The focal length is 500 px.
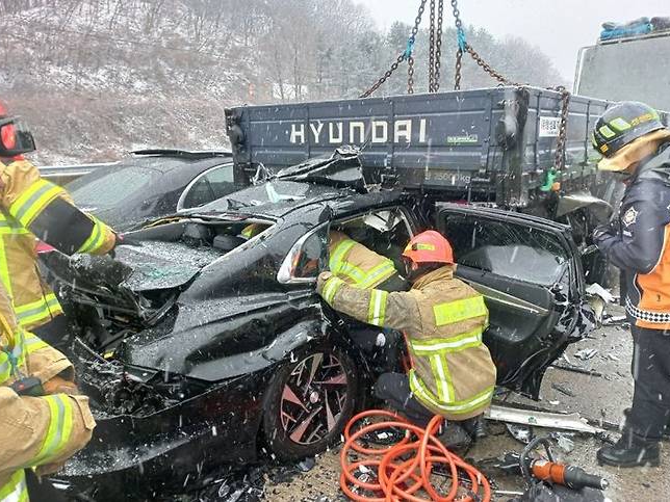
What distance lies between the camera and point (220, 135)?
27.3 m

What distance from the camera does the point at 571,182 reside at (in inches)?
209

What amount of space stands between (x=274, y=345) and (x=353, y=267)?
2.80 ft

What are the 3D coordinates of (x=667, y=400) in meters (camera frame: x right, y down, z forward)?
(1.94, 0.87, 2.92)

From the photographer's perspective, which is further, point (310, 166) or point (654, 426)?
point (310, 166)

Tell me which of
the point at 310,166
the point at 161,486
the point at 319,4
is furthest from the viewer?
the point at 319,4

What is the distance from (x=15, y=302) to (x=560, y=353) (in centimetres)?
311

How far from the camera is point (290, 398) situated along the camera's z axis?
9.28 feet

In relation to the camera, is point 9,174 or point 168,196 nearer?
point 9,174

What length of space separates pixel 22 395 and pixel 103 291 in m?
1.50

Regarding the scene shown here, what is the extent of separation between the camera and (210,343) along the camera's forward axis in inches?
99.3

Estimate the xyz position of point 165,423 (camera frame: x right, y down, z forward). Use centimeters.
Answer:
(-81, 82, 238)

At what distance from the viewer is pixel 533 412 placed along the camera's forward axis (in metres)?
3.30

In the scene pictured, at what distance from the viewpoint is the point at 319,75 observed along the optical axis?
37808 mm

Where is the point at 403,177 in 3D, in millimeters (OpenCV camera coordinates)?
(612, -664, 4491)

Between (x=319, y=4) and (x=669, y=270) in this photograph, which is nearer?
(x=669, y=270)

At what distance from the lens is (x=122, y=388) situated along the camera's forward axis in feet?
7.71

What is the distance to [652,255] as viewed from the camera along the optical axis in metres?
2.74

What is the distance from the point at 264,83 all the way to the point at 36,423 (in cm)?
3914

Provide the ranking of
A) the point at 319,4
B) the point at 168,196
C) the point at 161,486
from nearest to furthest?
the point at 161,486 < the point at 168,196 < the point at 319,4

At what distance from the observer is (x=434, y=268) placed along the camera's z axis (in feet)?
9.41

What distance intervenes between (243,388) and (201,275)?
2.12 feet

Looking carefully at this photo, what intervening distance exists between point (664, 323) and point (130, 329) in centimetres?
304
